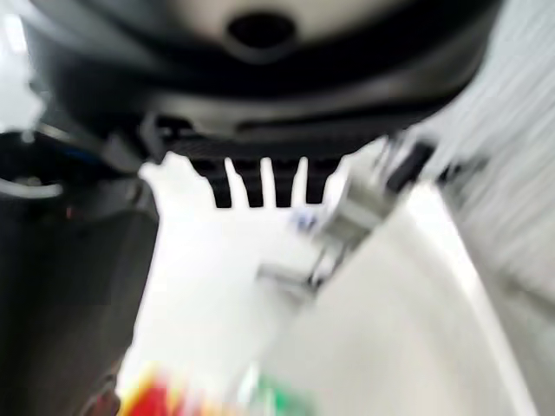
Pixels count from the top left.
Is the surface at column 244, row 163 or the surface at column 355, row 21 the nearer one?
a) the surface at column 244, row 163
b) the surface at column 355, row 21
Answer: b
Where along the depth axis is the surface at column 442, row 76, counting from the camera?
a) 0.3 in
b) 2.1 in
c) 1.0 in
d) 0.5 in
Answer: b
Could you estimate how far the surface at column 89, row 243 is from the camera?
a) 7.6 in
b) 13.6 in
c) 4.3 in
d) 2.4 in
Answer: d
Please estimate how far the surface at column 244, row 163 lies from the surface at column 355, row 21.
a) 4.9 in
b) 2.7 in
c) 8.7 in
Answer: b
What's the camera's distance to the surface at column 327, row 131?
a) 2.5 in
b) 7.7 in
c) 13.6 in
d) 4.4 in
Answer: a
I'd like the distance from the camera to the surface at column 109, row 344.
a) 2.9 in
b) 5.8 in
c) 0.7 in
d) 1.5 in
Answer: a
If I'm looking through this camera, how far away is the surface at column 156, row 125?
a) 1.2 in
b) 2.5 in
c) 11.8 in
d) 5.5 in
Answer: b
